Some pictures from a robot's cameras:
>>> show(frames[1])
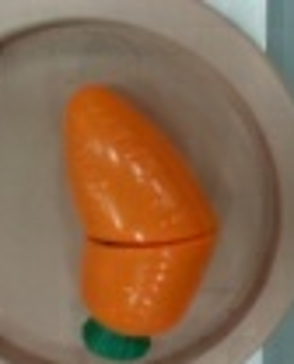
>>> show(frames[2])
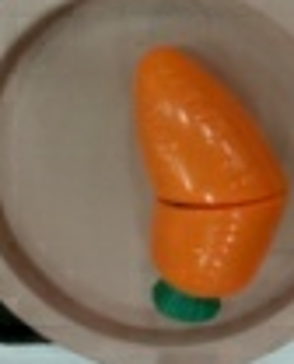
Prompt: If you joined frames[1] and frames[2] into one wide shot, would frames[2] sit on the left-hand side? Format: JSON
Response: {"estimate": "yes"}

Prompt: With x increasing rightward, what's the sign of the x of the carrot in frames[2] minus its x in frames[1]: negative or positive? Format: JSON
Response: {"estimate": "positive"}

